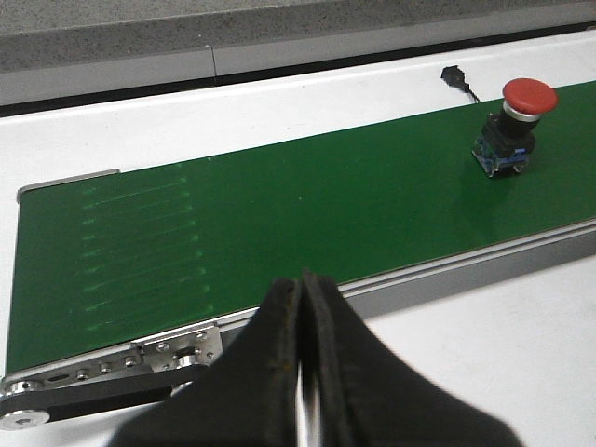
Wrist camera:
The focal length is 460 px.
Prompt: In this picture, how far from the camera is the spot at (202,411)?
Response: about 62 millimeters

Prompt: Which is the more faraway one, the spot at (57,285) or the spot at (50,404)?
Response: the spot at (57,285)

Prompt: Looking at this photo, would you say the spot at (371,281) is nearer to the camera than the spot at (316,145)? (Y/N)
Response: Y

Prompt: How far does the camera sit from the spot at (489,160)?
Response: about 371 millimeters

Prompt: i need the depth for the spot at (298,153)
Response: about 395 millimeters

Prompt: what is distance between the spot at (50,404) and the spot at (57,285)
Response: about 79 millimeters

